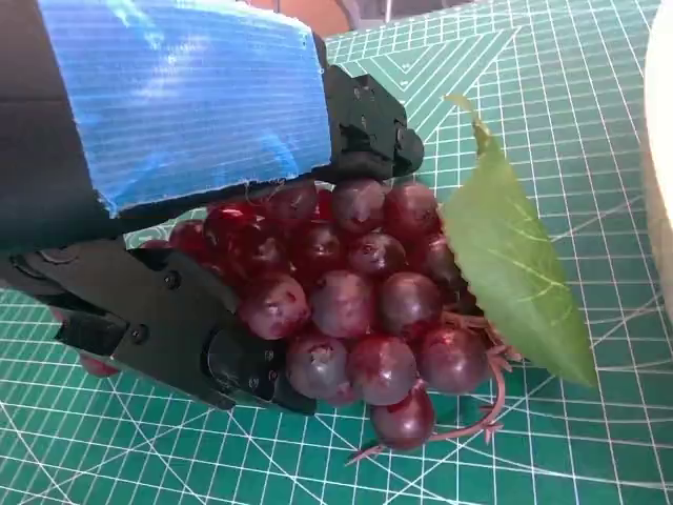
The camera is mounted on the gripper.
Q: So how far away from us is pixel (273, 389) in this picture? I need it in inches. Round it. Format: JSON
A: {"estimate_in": 4}
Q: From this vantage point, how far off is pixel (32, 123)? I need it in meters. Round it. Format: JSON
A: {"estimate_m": 0.05}
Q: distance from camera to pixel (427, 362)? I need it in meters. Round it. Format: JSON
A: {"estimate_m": 0.10}
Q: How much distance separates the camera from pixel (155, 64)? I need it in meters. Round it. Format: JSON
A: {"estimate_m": 0.06}
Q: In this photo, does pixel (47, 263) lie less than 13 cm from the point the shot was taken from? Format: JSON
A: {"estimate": true}
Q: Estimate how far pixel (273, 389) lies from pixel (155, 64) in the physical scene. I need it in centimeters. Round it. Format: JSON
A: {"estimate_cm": 7}
